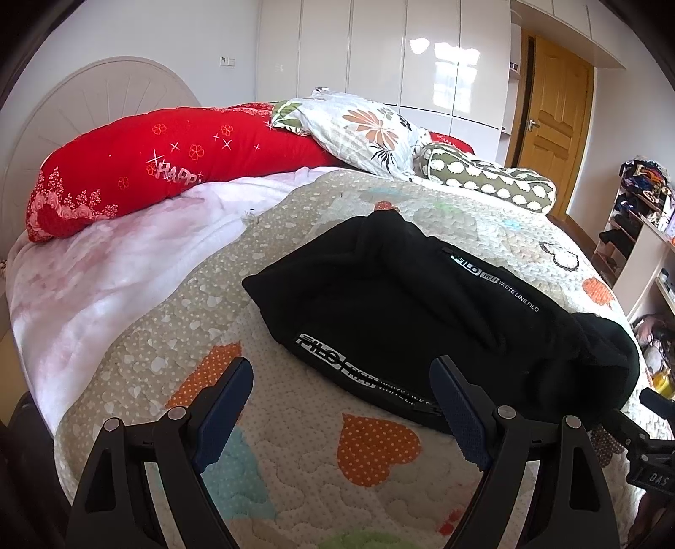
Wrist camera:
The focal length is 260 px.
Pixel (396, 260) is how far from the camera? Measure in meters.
About 0.317 meters.
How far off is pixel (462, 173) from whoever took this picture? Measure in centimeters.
About 68.6 centimeters.
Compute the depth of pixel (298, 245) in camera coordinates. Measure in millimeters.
About 419 millimeters.
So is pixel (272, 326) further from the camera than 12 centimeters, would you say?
Yes.
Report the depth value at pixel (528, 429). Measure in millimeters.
About 60 millimeters.
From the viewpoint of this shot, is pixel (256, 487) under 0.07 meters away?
No.
